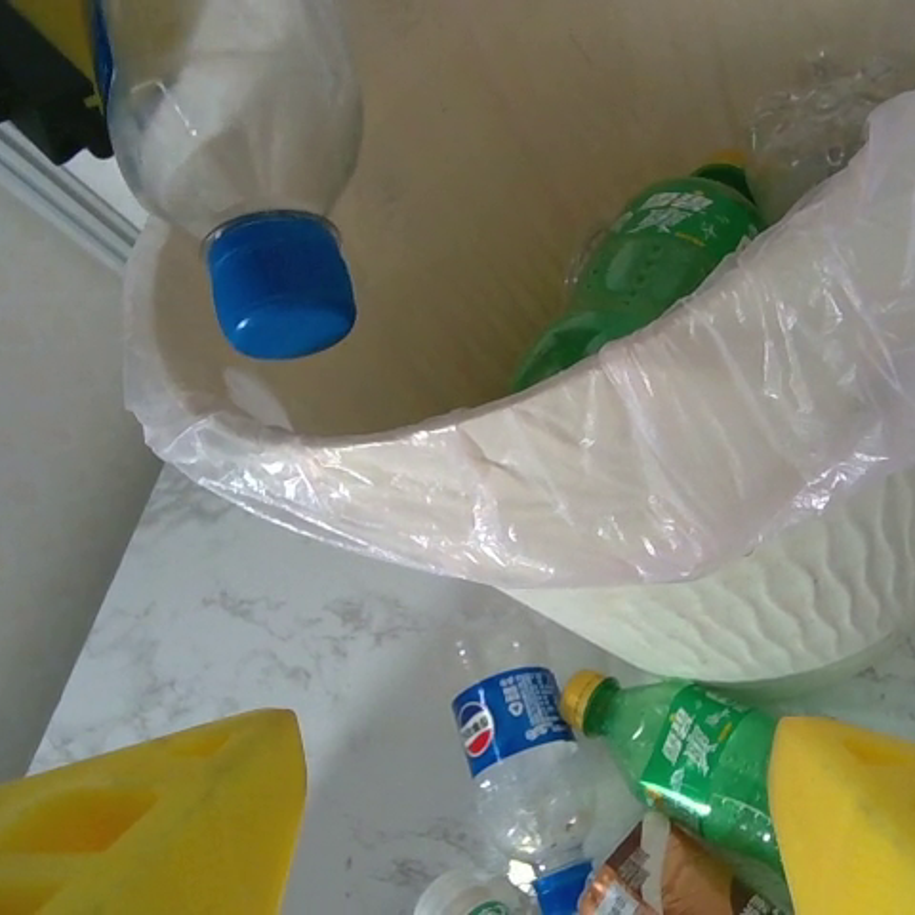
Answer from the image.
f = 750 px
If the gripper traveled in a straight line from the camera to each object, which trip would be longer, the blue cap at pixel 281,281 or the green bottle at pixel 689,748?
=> The green bottle.
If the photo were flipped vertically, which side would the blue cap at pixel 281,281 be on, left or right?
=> Left.
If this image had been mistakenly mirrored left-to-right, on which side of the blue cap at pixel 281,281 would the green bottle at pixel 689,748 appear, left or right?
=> Left.
